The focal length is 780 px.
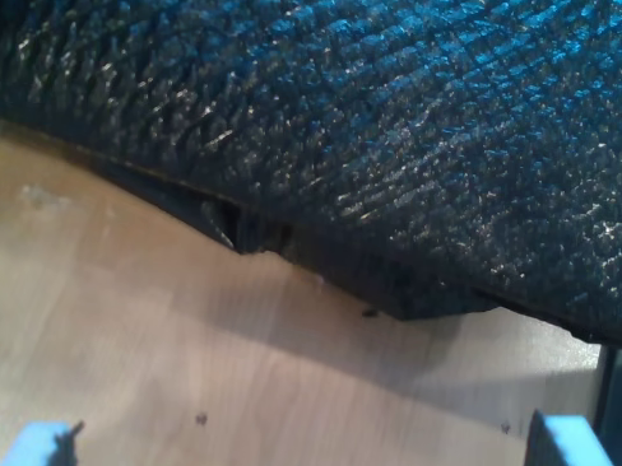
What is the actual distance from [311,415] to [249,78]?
0.148m

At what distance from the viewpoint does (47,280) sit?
1.011 ft

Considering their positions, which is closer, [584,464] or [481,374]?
[584,464]

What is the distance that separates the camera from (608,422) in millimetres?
348

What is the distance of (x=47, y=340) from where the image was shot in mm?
304

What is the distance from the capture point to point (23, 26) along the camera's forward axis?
0.234m

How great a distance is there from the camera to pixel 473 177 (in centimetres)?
25.4

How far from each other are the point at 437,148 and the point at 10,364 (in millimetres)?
179

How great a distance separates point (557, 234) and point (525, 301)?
0.024 m

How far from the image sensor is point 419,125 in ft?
0.829

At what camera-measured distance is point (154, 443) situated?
1.000 feet

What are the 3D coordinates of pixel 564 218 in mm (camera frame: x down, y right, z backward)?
(-5, 84, -257)

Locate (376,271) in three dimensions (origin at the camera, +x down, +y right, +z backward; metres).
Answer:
(0.015, 0.025, -0.295)

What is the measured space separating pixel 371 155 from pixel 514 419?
0.159 metres

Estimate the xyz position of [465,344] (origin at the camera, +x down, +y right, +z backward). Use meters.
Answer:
(0.049, 0.069, -0.344)

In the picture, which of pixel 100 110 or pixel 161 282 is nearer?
pixel 100 110

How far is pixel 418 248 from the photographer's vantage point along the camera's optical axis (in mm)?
251

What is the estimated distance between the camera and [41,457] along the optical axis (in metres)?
0.117

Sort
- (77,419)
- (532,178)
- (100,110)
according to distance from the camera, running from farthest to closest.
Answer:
1. (77,419)
2. (532,178)
3. (100,110)

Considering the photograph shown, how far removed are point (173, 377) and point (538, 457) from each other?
21.3cm

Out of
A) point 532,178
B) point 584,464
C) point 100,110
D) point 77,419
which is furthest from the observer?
point 77,419

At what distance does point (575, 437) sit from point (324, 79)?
0.160 m

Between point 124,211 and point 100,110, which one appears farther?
point 124,211
